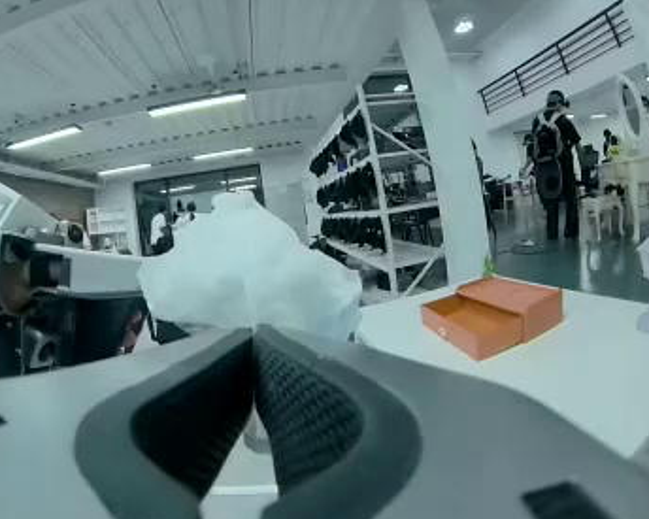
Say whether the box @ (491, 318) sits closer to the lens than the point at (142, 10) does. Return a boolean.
True
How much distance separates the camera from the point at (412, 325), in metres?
0.815 metres.
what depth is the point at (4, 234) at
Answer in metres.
0.125 metres.
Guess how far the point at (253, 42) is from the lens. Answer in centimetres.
221.3 centimetres.
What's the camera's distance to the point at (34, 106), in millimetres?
1965 millimetres.
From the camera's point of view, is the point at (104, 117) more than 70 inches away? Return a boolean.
True
